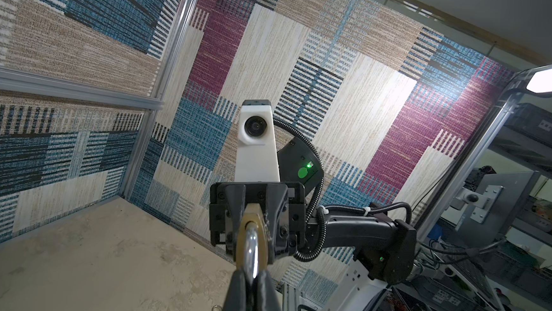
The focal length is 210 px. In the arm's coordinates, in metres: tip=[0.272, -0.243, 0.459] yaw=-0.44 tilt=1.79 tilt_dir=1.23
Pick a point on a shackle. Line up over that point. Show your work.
Shackle: pixel (251, 250)
Where the gripper would land: (252, 283)
Error right in the picture: about -0.007 m
Error up in the picture: about 0.000 m
Picture right, in the arm's axes = (cos(yaw), sin(yaw)) = (cos(-0.44), sin(-0.44)) = (0.905, -0.426)
Picture up, in the arm's axes = (-sin(yaw), cos(yaw)) = (0.426, 0.905)
Move = error right * picture right + error up * picture up = -0.007 * (0.905, -0.426) + 0.000 * (0.426, 0.905) = (-0.006, 0.003) m
Target = tip + move = (0.272, -0.243) + (-0.006, 0.003) = (0.266, -0.240) m
Length of the move = sqrt((-0.006)^2 + 0.003^2) = 0.007 m
Already lined up (within 0.02 m)? 0.007 < 0.02, so yes
